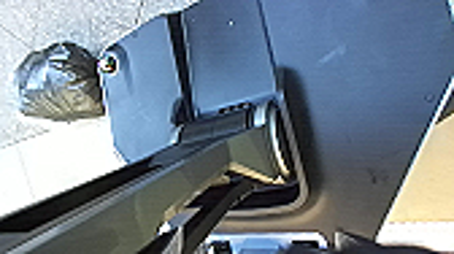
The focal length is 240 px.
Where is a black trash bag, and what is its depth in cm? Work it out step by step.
Position in the image: (58, 77)
Endpoints: (51, 47), (64, 119)
Span in pixels = √((64 - 51)² + (119 - 47)²) = 73 px
True span ≈ 22.0 cm
Distance from the camera = focal length · true span / span in pixels = 240 · 22.0 / 73 = 72.3 cm
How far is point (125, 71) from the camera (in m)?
0.557
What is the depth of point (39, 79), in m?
0.714
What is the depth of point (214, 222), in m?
0.237
